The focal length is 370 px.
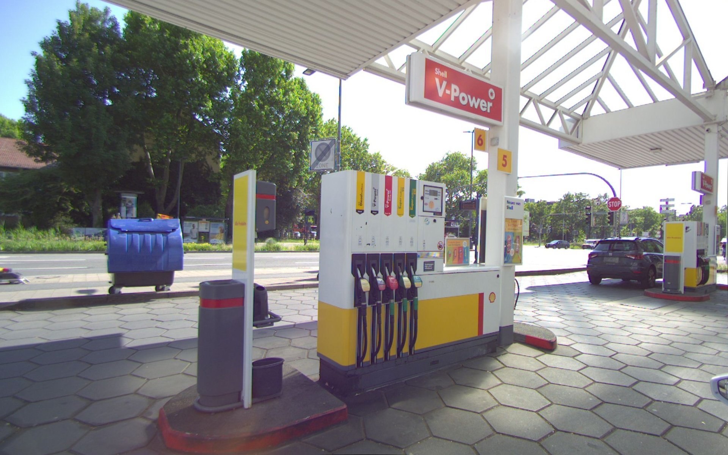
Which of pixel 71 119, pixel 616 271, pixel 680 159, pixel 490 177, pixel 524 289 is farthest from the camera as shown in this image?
pixel 71 119

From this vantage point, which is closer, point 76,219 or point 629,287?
point 629,287

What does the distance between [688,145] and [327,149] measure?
1422 centimetres

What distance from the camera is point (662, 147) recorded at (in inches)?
598

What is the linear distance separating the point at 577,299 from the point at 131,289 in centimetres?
910

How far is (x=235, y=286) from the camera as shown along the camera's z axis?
827cm

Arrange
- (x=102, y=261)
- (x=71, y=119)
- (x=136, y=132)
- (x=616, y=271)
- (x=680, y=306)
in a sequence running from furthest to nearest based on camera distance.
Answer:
(x=136, y=132)
(x=71, y=119)
(x=616, y=271)
(x=680, y=306)
(x=102, y=261)

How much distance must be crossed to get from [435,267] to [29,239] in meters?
22.6

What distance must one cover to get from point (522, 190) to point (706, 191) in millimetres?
67618

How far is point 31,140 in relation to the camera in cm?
2969

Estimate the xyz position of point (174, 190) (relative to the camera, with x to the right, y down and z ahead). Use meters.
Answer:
(-20.03, -3.98, 38.96)

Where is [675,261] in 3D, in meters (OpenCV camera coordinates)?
(7.74, 0.75, 9.38)

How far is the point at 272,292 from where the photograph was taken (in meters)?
8.06

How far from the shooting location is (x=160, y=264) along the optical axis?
24.0 feet

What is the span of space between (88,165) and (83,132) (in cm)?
317

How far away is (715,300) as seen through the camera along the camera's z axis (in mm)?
8666

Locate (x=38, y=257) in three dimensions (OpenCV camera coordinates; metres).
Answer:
(-13.80, 1.10, 15.67)

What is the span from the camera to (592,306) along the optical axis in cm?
759

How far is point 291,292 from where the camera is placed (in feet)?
26.8

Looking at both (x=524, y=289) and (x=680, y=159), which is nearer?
(x=524, y=289)

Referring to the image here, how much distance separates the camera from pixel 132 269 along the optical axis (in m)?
7.15

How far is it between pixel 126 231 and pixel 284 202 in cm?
3840

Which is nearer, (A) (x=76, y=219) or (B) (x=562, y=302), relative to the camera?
(B) (x=562, y=302)
